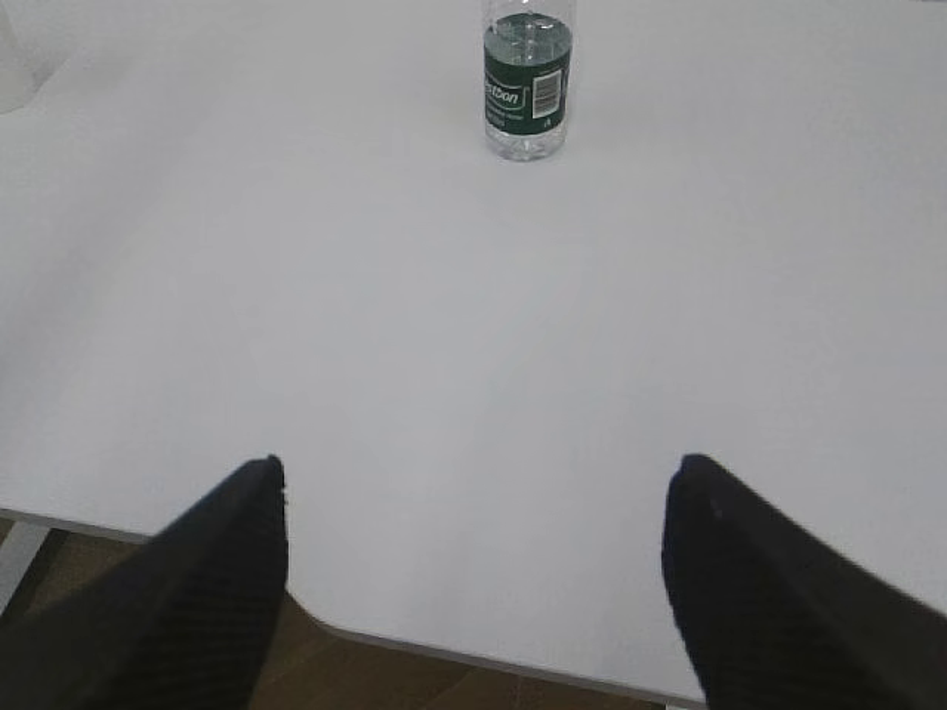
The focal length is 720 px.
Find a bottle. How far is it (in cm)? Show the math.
Location: (526, 83)
Opposite edges: (484, 80), (568, 80)
Apparent size = 568 - 484 = 84 px
Real size ~ 5.6 cm
Distance from the camera = focal length * real size / apparent size = 720 * 5.6 / 84 = 48.0 cm
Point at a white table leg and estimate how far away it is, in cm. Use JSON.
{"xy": [19, 562], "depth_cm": 106.8}
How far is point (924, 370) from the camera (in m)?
0.406
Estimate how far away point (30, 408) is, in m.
0.406
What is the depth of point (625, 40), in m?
0.616
